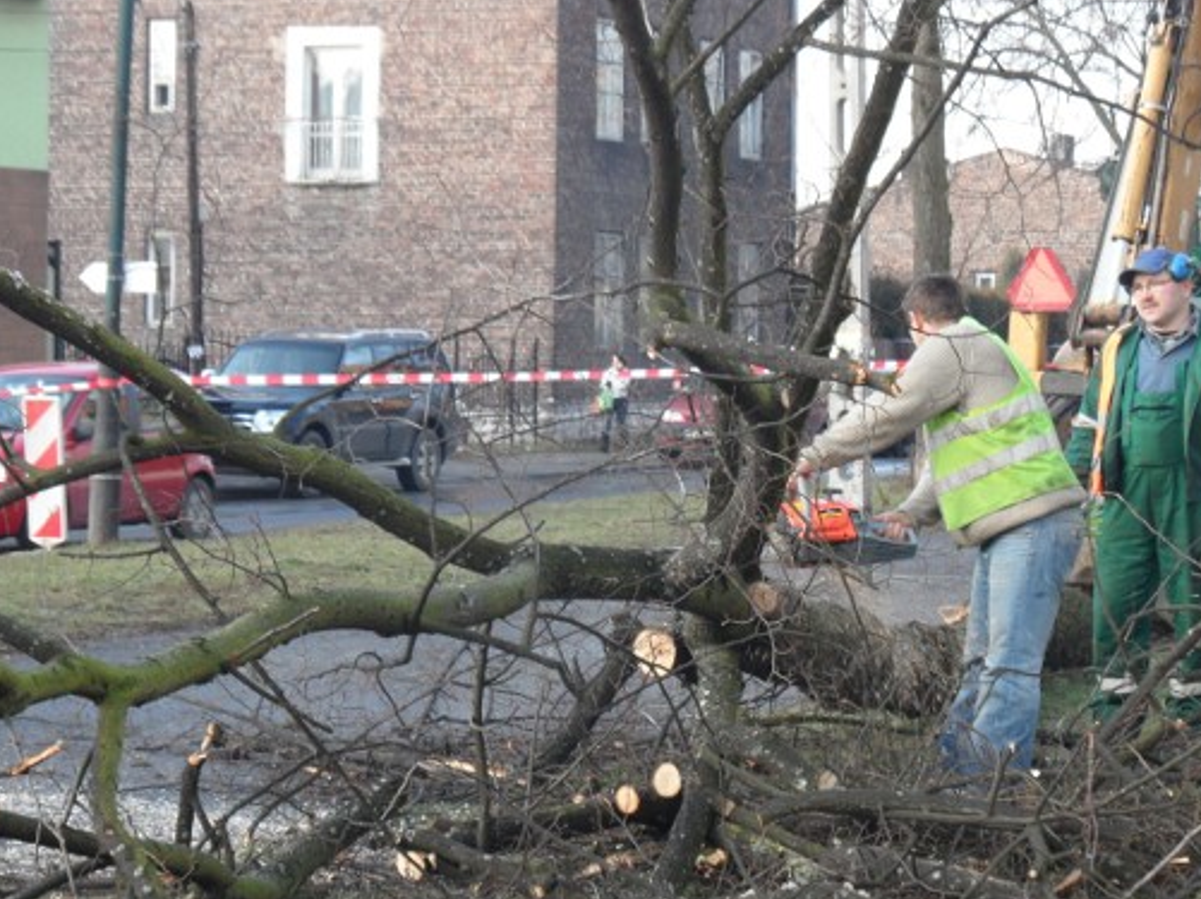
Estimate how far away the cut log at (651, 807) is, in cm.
609.4
